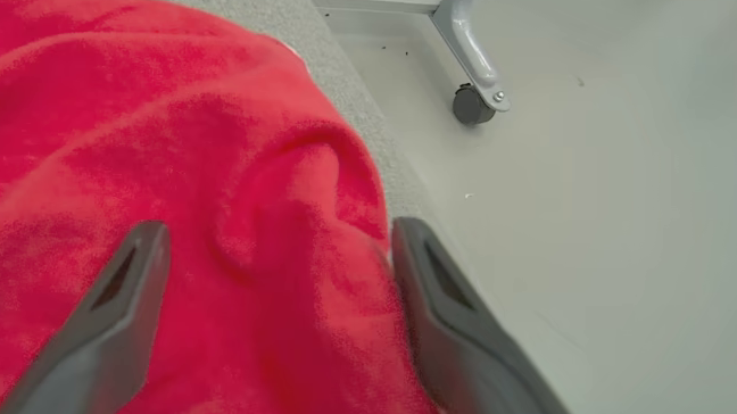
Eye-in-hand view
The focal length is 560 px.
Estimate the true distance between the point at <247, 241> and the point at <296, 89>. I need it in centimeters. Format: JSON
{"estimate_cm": 3.7}

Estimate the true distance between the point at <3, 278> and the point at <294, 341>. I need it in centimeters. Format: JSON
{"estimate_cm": 4.9}

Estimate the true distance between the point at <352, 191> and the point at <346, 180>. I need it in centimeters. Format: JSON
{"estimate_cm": 0.3}

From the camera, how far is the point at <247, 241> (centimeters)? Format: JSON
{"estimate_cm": 10.5}

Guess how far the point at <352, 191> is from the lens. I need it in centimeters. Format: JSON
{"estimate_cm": 11.7}

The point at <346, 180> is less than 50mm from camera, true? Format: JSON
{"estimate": false}

